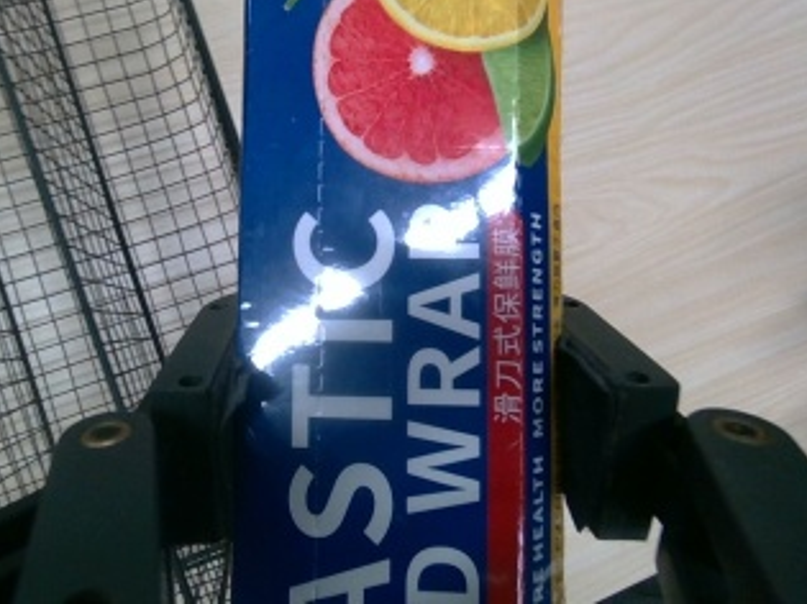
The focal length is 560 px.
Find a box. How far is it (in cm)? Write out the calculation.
Position in the image: (395, 346)
Edges: (239, 296), (559, 296)
Span in the image = 559 − 239 = 320 px
Actual span ≈ 4.7 cm
Distance from the camera = focal length × actual span ÷ span in the image = 560 × 4.7 ÷ 320 = 8.2 cm
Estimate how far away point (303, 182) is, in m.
0.08
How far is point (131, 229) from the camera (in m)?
0.33
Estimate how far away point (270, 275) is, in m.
0.08
